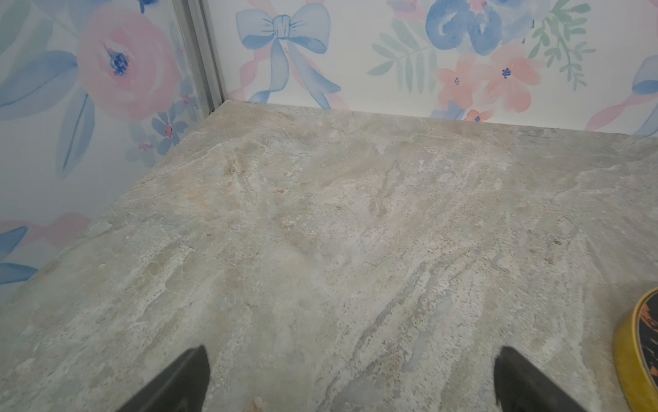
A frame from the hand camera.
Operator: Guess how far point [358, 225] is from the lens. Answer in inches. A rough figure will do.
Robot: 11 in.
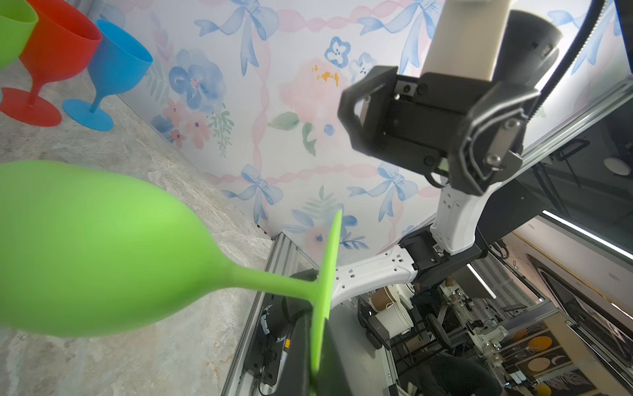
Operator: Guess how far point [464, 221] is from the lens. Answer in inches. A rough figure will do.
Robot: 14 in.
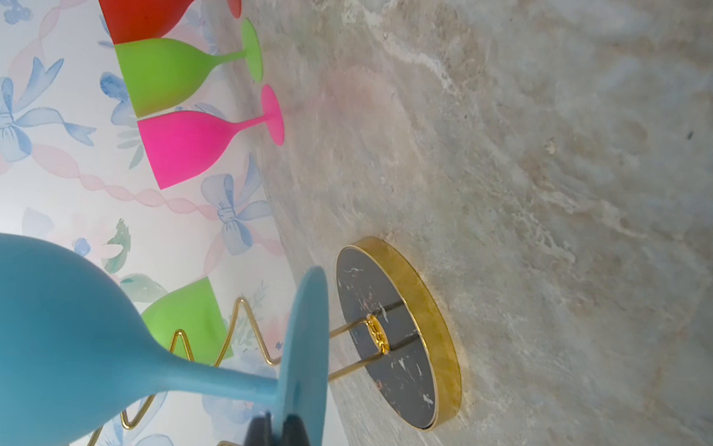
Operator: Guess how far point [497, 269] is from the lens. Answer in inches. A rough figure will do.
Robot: 9 in.
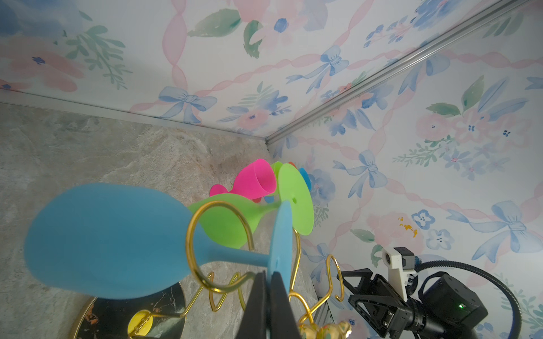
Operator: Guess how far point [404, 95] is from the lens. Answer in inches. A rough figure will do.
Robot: 27 in.
